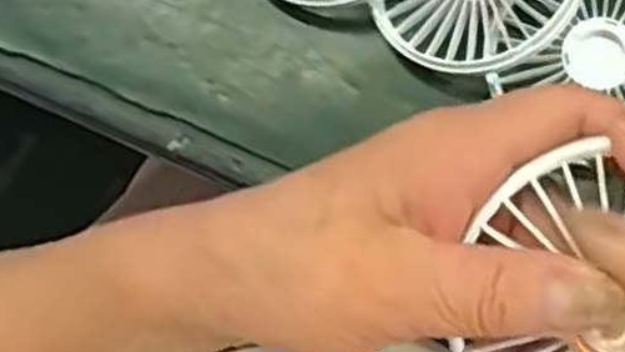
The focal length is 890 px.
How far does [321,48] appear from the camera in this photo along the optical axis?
366 mm

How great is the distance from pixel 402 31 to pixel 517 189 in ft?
0.46

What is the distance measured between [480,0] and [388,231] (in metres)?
0.15

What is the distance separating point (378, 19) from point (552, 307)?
17.2 centimetres

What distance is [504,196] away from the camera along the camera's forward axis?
226 millimetres

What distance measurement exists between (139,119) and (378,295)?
18.7 centimetres

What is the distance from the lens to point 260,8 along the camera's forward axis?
37.4 cm

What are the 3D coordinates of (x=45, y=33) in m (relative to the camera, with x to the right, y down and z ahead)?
(-0.107, -0.059, 0.381)

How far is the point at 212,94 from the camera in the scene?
0.36m

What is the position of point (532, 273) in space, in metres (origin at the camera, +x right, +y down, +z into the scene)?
(0.054, 0.024, 0.214)

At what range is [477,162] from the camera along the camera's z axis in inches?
8.70

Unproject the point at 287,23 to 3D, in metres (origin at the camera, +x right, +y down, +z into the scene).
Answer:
(-0.010, -0.063, 0.370)

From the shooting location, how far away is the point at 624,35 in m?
0.33

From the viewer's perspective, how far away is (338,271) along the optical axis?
0.711ft

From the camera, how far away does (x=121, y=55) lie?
1.221 feet

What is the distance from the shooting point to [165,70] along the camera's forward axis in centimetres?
36.8
